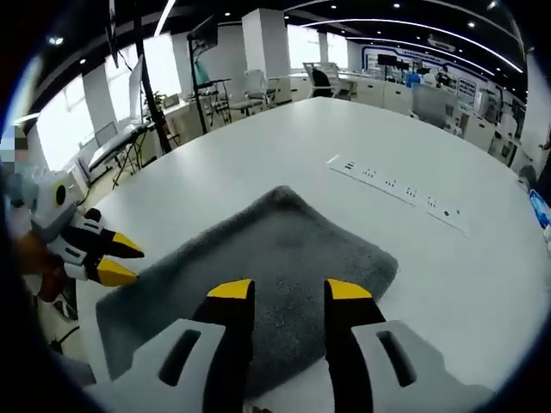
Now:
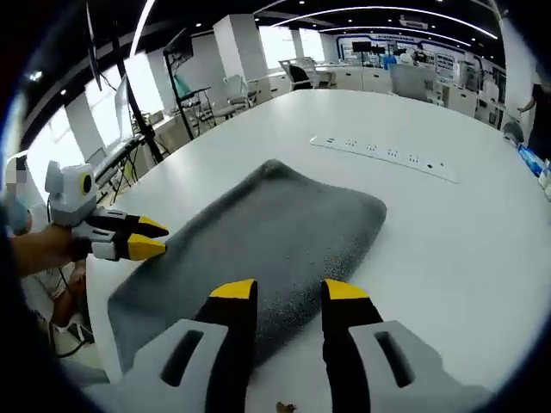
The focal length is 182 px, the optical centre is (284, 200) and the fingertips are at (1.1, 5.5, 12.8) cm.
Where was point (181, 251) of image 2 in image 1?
[172, 274]
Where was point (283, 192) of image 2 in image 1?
[293, 228]
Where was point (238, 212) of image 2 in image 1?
[242, 242]
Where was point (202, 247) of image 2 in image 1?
[197, 273]
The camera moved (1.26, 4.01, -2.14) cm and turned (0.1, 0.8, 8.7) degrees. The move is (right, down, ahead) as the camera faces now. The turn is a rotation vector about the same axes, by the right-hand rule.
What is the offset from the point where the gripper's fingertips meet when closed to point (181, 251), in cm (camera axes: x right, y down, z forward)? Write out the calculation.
Match in image 1: (172, 274)
Lens distortion: too large to triangulate
Depth ≈ 17.3 cm
Right of the camera ≈ -11.6 cm
Down from the camera ≈ 5.8 cm
Offset = (right, down, depth) - fingertips = (-11.6, 5.8, 17.3) - (1.1, 5.5, 12.8) = (-12.7, 0.3, 4.5) cm
Between the fingers? no
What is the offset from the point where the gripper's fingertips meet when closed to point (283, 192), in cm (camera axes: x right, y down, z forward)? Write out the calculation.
Match in image 1: (293, 228)
Lens distortion: small
Corrected for the turn = (293, 228) rotated by (-0.1, -0.8, -8.7) degrees = (295, 227)
Shift in y = 227 - 192 = 35 px
Pixels from centre = 227 - 200 = 27 px
Depth = (focal length * move down - pixels from centre * move ahead) / shift = (182 * 4.01 - 27 * (-2.14)) / 35 = (729.82 - (-57.78)) / 35 = 787.6 / 35 = 22.5 cm
Right of the camera = (x - centre x) * depth / focal length = (283 - 284) * 22.5 / 182 = -0.1 cm
Down from the camera = (y - centre y) * depth / focal length = (192 - 200) * 22.5 / 182 = -1.0 cm
Offset = (right, down, depth) - fingertips = (-0.1, -1.0, 22.5) - (1.1, 5.5, 12.8) = (-1.2, -6.5, 9.7) cm
Between the fingers? no
